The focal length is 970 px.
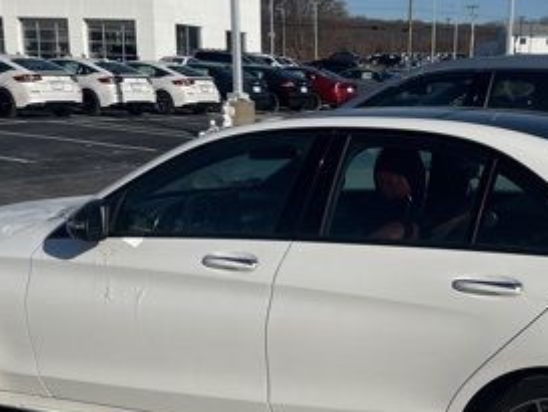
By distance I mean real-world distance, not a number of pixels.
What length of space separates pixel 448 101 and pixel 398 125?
3424mm

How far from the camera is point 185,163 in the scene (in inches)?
169

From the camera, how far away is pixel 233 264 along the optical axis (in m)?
3.90

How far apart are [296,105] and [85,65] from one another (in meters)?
7.02

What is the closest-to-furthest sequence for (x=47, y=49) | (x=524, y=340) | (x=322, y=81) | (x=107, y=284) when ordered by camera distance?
(x=524, y=340) < (x=107, y=284) < (x=322, y=81) < (x=47, y=49)

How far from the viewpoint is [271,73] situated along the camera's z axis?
103 feet

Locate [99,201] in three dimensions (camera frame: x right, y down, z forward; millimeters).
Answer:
(-751, -10, 4379)

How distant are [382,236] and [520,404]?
83cm

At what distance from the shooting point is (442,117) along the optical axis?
3.91 meters

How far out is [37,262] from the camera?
447 centimetres

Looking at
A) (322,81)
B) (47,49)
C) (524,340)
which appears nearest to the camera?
(524,340)

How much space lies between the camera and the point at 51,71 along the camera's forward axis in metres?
26.1

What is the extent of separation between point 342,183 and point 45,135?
17750 millimetres

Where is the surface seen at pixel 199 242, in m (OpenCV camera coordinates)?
(-0.30, 0.15, 4.07)

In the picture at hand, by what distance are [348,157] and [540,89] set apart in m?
3.30

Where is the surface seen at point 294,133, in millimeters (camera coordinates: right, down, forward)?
(88, -295, 4066)

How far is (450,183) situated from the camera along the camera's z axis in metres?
3.63

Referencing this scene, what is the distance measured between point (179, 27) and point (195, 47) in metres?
2.14

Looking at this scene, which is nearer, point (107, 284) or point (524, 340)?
point (524, 340)

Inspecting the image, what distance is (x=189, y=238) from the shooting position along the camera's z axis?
4.11 m

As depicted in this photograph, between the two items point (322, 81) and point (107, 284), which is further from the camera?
point (322, 81)

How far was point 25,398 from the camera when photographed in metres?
4.58

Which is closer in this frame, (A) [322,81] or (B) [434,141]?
(B) [434,141]
